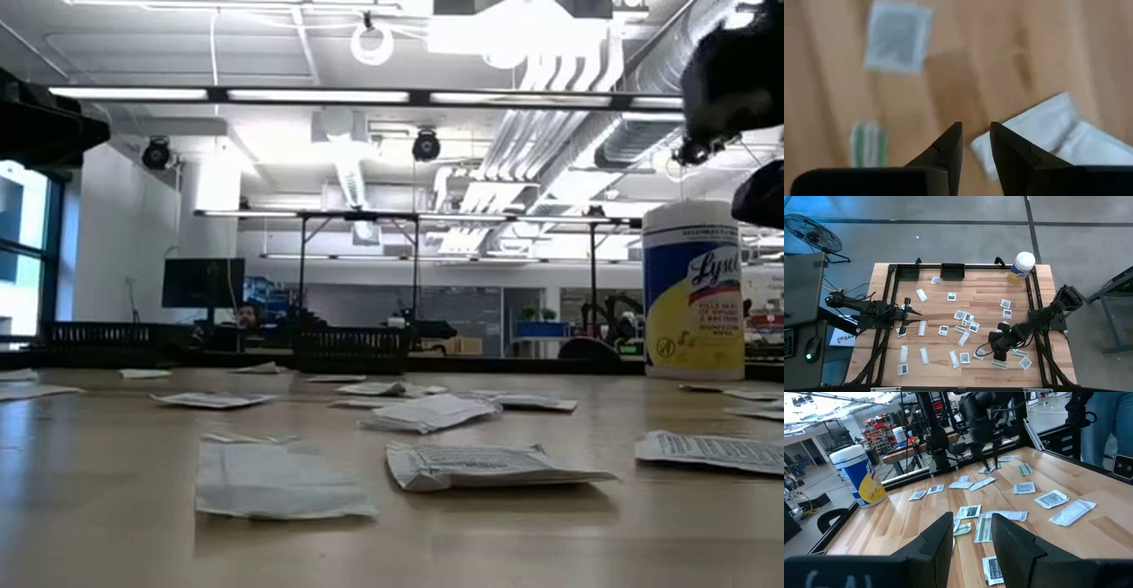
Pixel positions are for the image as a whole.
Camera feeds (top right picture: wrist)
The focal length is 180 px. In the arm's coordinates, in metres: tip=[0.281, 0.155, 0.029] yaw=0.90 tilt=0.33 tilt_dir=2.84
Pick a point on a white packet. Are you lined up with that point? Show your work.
White packet: at (1029, 133)
Spot straight below the gripper: (980, 118)
Offset right in the image ≈ 0.040 m
Offset up in the image ≈ -0.012 m
Image right, in the arm's axes = (cos(yaw), sin(yaw)) = (cos(0.90), sin(0.90)) = (0.622, 0.783)
Image up, in the arm's axes = (-sin(yaw), cos(yaw)) = (-0.783, 0.622)
Move = offset right × image right + offset up × image up = 0.040 × (0.622, 0.783) + (-0.012) × (-0.783, 0.622) = (0.034, 0.024) m
New position = tip + move = (0.281, 0.155) + (0.034, 0.024) = (0.315, 0.179) m
Length of the move = √(0.034² + 0.024²) = 0.042 m
Lined up (within 0.02 m)? 0.042 ≥ 0.02, so no
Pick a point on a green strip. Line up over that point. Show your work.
Green strip: at (869, 145)
Spot straight below the gripper: (980, 118)
Offset right in the image ≈ -0.096 m
Offset up in the image ≈ -0.025 m
Image right, in the arm's axes = (cos(yaw), sin(yaw)) = (cos(0.90), sin(0.90)) = (0.622, 0.783)
Image up, in the arm's axes = (-sin(yaw), cos(yaw)) = (-0.783, 0.622)
Move = offset right × image right + offset up × image up = -0.096 × (0.622, 0.783) + (-0.025) × (-0.783, 0.622) = (-0.040, -0.091) m
New position = tip + move = (0.281, 0.155) + (-0.040, -0.091) = (0.241, 0.064) m
Length of the move = √((-0.040)² + (-0.091)²) = 0.099 m
Lined up already (within 0.02 m)? 0.099 ≥ 0.02, so no
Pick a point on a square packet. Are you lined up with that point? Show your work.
Square packet: at (897, 37)
Spot straight below the gripper: (980, 118)
Offset right in the image ≈ -0.068 m
Offset up in the image ≈ 0.066 m
Image right, in the arm's axes = (cos(yaw), sin(yaw)) = (cos(0.90), sin(0.90)) = (0.622, 0.783)
Image up, in the arm's axes = (-sin(yaw), cos(yaw)) = (-0.783, 0.622)
Move = offset right × image right + offset up × image up = -0.068 × (0.622, 0.783) + 0.066 × (-0.783, 0.622) = (-0.094, -0.012) m
New position = tip + move = (0.281, 0.155) + (-0.094, -0.012) = (0.187, 0.143) m
Length of the move = √((-0.094)² + (-0.012)²) = 0.095 m
Lined up (within 0.02 m)? 0.095 ≥ 0.02, so no
